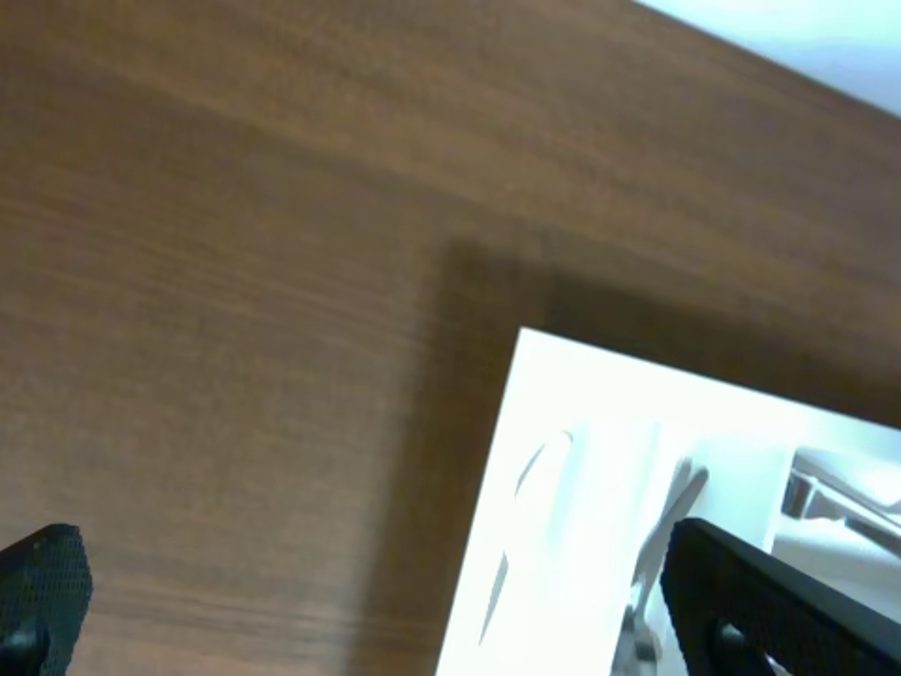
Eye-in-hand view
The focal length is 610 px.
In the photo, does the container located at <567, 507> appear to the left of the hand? no
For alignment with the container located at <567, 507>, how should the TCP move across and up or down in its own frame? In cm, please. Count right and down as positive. [11.0, 17.6]
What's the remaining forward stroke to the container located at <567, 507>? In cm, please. 20.9
